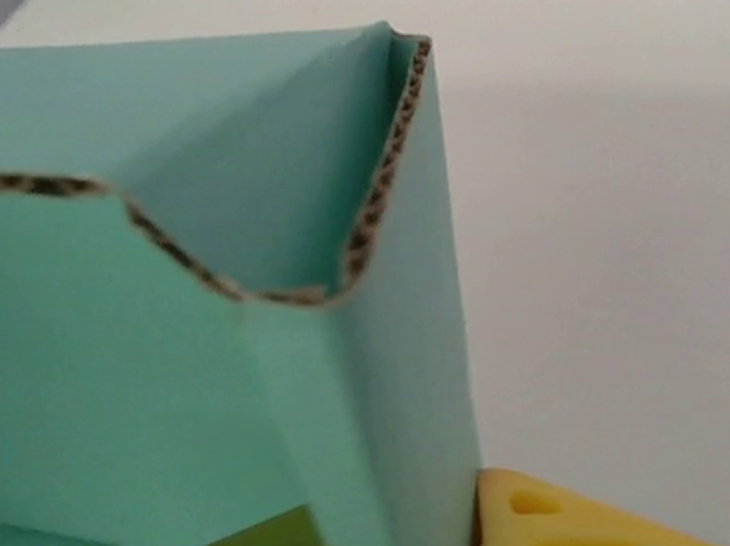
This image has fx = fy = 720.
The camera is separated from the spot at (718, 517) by 23.1 cm.
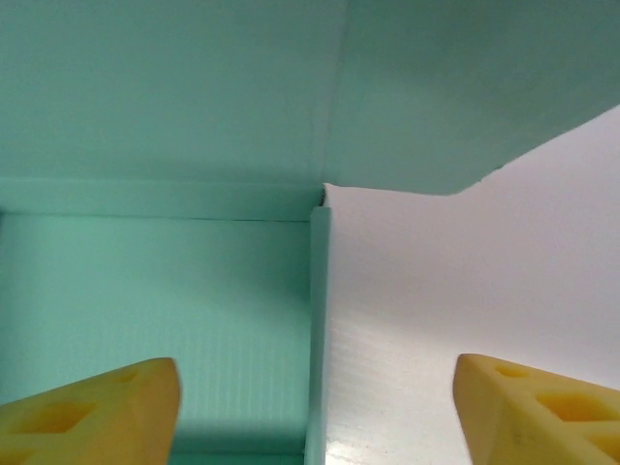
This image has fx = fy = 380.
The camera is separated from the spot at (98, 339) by 15.9 cm.
